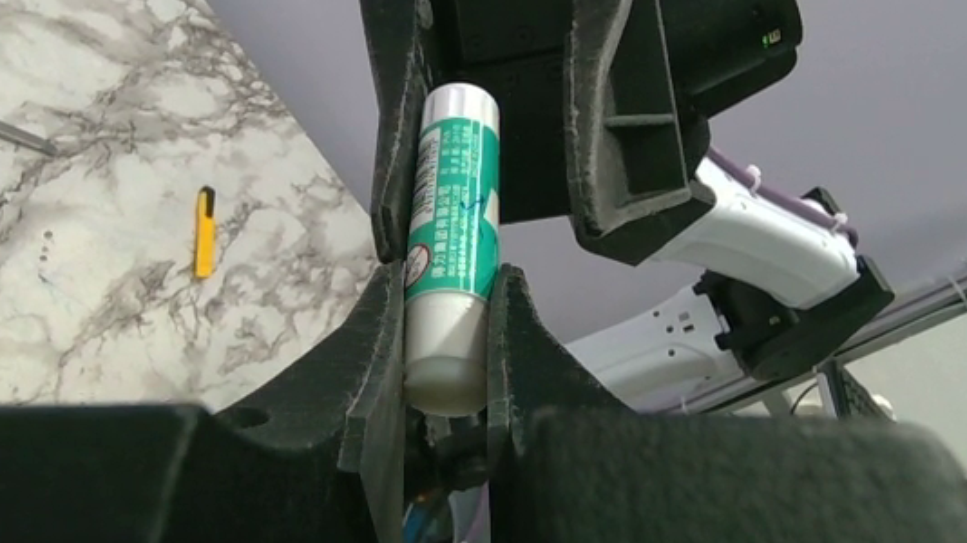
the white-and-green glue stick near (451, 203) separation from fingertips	0.017 m
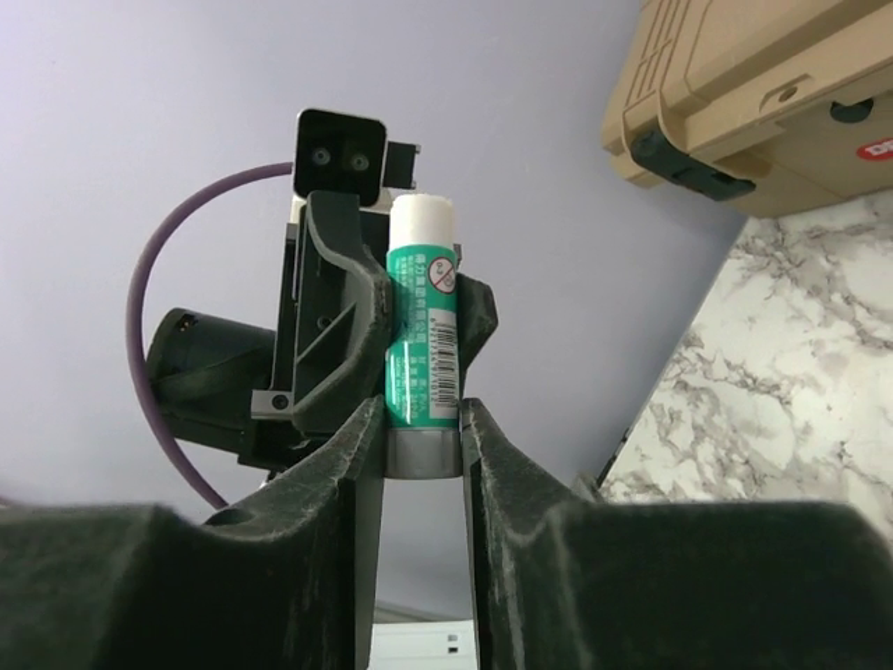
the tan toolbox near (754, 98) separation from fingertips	0.367 m
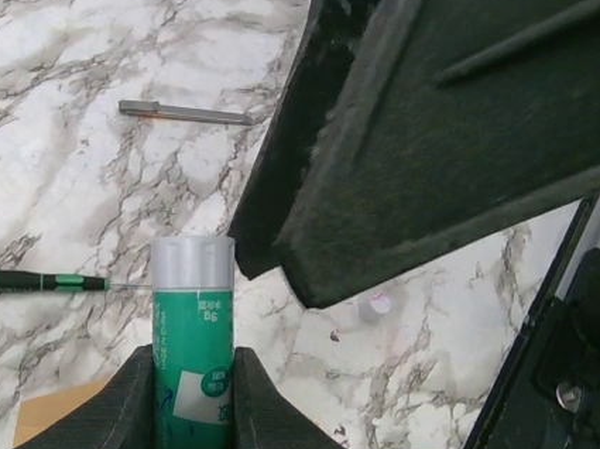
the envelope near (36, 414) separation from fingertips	0.275 m
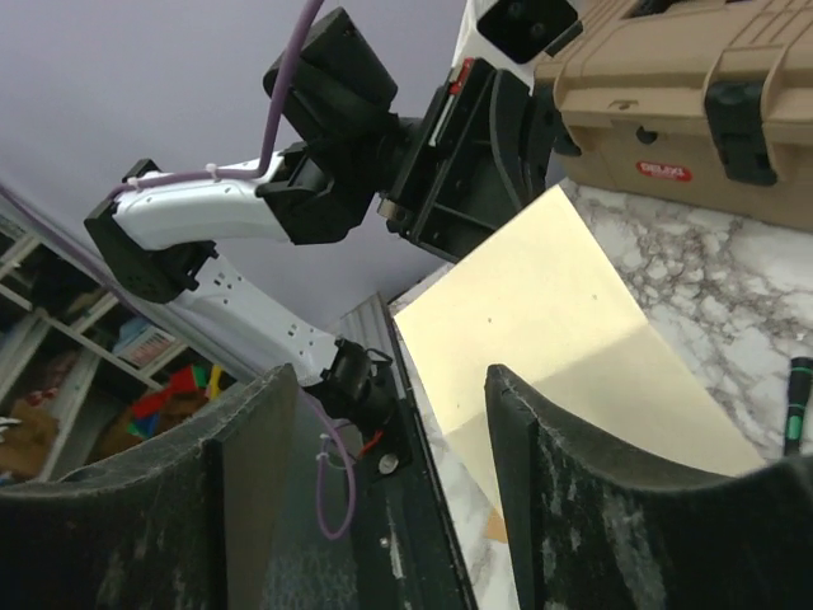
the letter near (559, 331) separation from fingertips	0.093 m
